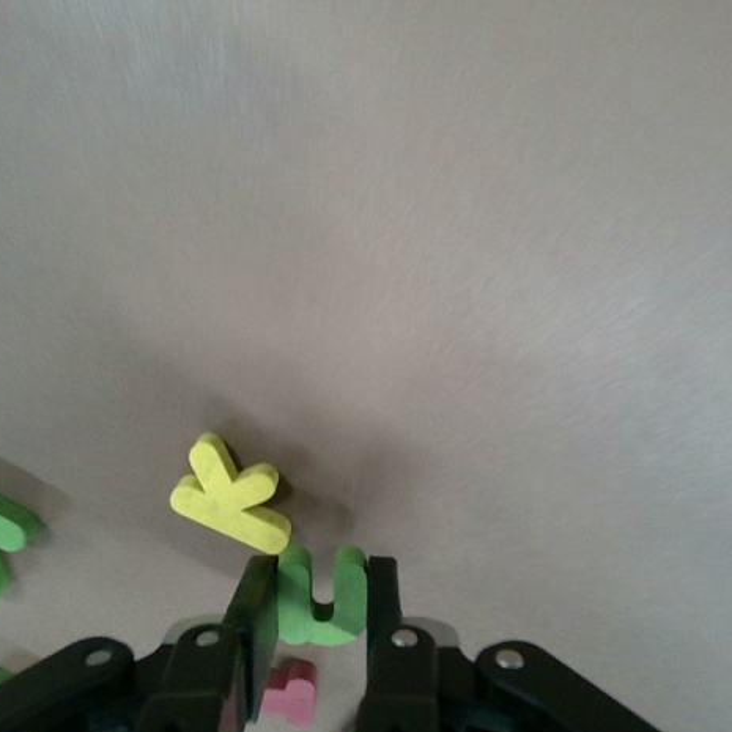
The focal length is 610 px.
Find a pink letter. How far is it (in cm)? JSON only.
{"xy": [288, 688], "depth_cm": 17.5}
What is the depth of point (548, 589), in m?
0.176
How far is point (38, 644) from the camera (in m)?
0.181
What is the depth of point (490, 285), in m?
0.155
